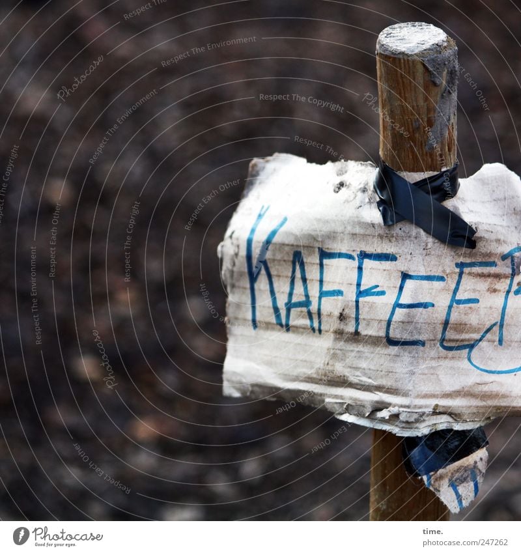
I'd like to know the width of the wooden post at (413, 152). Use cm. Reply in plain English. The width of the wooden post at (413, 152) is 3.4 centimetres.
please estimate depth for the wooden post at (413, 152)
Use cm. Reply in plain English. Measured from the camera, the wooden post at (413, 152) is 54.9 centimetres away.
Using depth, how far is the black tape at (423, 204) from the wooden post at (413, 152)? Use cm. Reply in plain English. Measured point to point, the black tape at (423, 204) and the wooden post at (413, 152) are 2.7 centimetres apart.
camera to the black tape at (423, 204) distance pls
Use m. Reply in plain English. The distance between the lens and the black tape at (423, 204) is 0.550 metres.
